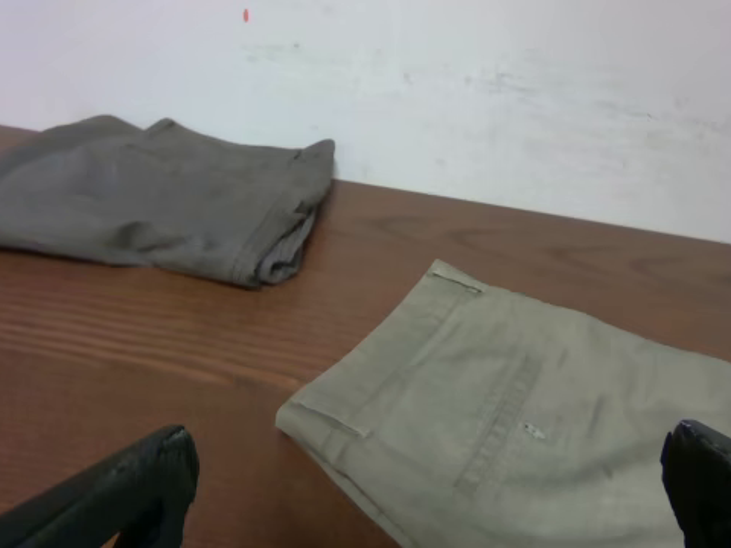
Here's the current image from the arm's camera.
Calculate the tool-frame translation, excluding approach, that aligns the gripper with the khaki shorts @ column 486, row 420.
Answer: Right: 3.6 cm, then down: 15.2 cm.
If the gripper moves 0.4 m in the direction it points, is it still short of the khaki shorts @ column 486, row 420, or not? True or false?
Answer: False.
